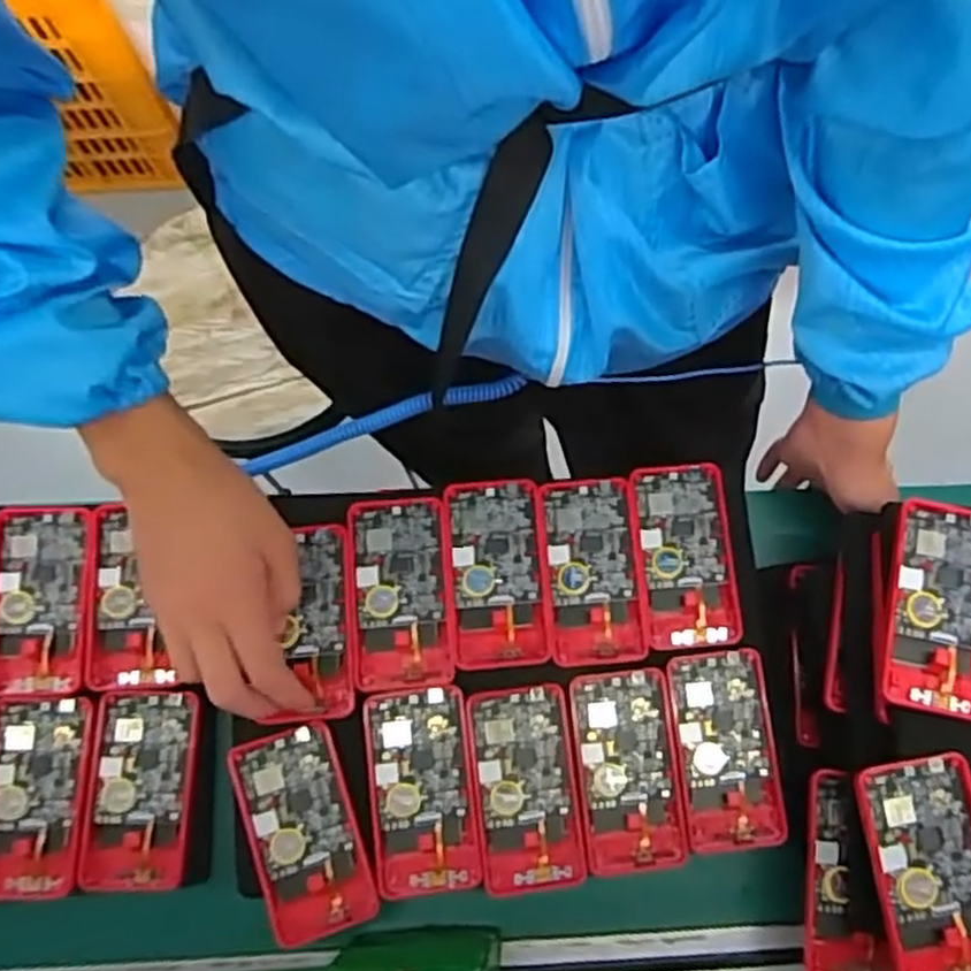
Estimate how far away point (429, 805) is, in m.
0.52
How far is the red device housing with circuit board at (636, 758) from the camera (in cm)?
53.8
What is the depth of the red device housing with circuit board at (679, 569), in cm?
56.8
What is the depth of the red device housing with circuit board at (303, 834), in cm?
51.3
